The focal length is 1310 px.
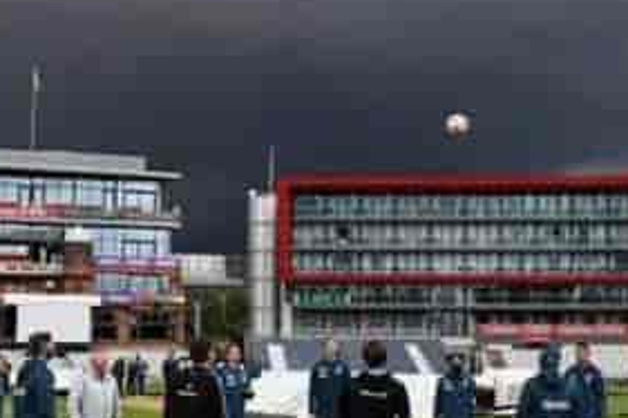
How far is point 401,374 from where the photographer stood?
39.0m

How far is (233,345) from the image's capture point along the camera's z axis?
70.1 ft

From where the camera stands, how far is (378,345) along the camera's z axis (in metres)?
12.6

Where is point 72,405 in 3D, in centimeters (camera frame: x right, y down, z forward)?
(-361, 295, 1980)

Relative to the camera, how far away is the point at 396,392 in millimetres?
12726

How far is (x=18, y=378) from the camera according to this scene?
15930 mm

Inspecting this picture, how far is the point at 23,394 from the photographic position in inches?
618

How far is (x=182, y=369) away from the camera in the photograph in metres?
13.3

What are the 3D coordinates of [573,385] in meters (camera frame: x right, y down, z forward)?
(3.64, 2.48, 18.27)

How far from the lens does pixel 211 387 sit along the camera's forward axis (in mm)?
13343

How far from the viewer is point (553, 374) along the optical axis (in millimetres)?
13219

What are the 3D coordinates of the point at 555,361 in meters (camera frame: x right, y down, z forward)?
(2.48, 1.56, 13.37)
